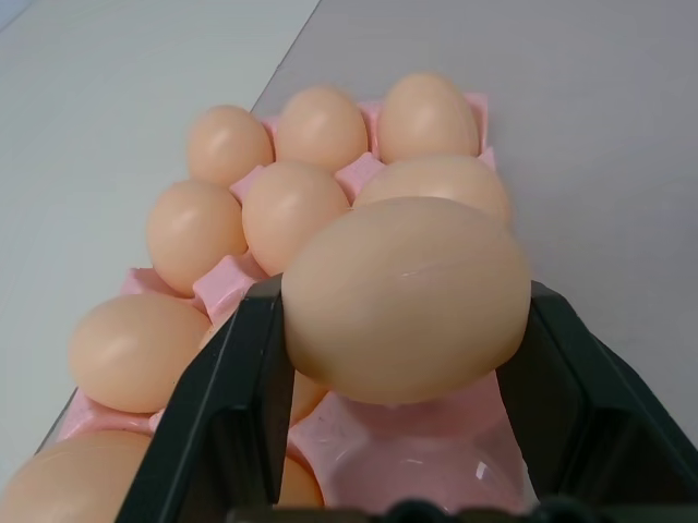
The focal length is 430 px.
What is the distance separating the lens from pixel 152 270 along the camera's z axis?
0.161 metres

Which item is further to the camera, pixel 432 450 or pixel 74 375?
pixel 74 375

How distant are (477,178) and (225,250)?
87 millimetres

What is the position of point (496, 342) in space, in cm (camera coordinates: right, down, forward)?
(2.6, 1.4, 7.4)

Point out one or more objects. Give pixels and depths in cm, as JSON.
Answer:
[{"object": "light orange-tan egg", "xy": [406, 300], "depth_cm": 7.1}, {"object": "bare pink cup", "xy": [404, 462], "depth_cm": 10.8}]

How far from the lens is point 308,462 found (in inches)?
4.29

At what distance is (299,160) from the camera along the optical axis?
0.165m

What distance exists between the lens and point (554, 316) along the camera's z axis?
75mm

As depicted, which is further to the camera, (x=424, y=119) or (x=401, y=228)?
(x=424, y=119)

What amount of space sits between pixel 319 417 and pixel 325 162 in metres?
0.094

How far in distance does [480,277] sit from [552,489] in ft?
0.121

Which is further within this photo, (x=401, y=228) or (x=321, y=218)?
(x=321, y=218)

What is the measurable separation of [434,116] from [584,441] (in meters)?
0.119

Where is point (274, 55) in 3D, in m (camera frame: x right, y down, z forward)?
(-0.048, -0.136, 0.279)

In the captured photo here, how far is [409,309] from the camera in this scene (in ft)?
0.234

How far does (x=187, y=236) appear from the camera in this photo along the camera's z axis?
5.94 inches

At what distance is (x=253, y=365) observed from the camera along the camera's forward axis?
0.066 meters

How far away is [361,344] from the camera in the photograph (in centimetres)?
7.2
